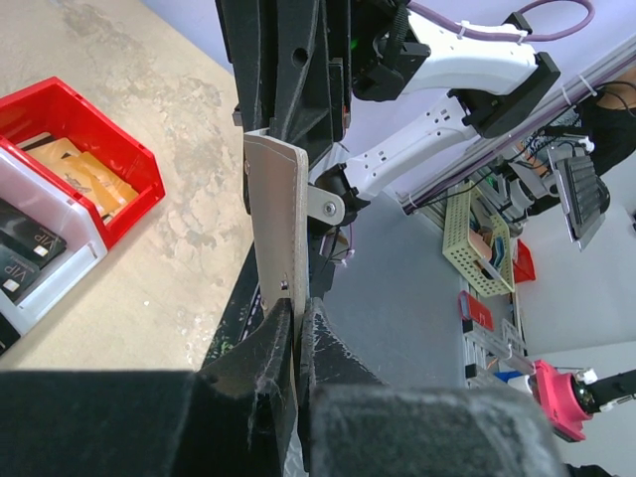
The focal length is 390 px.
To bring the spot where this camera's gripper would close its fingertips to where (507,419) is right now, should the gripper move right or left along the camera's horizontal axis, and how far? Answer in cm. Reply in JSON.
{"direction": "right", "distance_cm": 2.3}

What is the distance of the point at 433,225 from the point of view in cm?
105.6

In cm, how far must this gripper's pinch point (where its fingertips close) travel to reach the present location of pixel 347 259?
61.2

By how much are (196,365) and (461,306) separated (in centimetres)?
67.4

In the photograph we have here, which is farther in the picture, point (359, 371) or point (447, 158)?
point (447, 158)

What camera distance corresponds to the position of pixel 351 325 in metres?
0.68

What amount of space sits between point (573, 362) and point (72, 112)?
2.92m

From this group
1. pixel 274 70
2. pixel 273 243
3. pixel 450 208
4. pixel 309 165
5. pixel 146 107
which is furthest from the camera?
pixel 450 208

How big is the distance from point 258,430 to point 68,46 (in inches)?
28.33

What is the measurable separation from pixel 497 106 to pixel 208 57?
1.905 feet

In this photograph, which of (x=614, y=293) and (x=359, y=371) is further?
(x=614, y=293)

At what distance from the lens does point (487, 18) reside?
687 millimetres

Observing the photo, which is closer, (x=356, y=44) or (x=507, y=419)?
(x=507, y=419)

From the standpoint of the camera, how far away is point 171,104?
0.66 m

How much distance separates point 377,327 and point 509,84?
0.46 meters

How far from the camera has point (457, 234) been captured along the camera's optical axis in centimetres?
100.5

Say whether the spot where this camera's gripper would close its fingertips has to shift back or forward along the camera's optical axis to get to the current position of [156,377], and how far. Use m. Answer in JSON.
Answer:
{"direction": "back", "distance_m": 0.115}

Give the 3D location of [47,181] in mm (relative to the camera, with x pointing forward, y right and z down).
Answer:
(395, -285, -63)

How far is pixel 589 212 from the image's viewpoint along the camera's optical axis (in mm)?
782

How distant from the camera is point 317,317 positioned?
12.1 centimetres

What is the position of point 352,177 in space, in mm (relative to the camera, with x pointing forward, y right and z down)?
(604, 46, -100)

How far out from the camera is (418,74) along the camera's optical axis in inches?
14.53

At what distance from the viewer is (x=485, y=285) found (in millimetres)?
1007

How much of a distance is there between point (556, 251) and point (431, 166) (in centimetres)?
265.6

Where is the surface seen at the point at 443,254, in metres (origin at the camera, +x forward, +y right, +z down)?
(1.013, 0.317, 0.034)

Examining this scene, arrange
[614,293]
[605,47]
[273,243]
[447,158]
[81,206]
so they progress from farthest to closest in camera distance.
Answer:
[614,293]
[447,158]
[605,47]
[81,206]
[273,243]

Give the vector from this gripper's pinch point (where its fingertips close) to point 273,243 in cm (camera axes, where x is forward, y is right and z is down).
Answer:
(1.6, -1.3, -2.4)
